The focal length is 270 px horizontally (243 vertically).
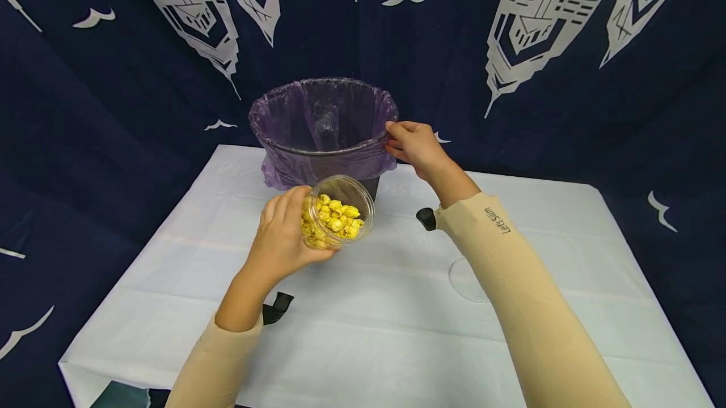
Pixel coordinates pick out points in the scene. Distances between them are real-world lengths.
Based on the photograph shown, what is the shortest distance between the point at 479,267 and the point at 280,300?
0.892 ft

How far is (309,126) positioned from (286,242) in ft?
1.07

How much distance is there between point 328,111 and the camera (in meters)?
0.54

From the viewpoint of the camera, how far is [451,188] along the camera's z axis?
32.4cm

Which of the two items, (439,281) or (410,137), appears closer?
(410,137)

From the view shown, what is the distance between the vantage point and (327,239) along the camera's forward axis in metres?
0.38

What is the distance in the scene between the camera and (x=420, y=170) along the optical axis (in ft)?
1.18

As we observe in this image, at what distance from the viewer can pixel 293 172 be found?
0.43 meters

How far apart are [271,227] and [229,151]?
1.795 feet

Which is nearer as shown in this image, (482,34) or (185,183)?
(482,34)

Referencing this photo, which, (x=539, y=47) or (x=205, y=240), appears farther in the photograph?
(x=205, y=240)

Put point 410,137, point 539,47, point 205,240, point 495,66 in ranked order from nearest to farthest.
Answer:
point 410,137 < point 539,47 < point 495,66 < point 205,240

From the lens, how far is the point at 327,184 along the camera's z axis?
420mm

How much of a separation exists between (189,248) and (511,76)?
0.74m

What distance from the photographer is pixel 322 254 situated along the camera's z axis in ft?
1.14

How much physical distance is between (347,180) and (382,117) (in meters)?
0.17

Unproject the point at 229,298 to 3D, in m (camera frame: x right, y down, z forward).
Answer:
(-0.148, 0.122, 0.316)

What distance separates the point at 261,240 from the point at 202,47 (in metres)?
0.47

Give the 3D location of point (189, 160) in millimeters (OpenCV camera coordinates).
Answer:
(-403, -118, 656)

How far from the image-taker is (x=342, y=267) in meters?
0.54

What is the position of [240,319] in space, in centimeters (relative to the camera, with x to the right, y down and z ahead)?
(-13.3, 14.8, 31.2)

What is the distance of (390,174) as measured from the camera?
0.71 m

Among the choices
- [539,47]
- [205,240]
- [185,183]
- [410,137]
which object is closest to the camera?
[410,137]
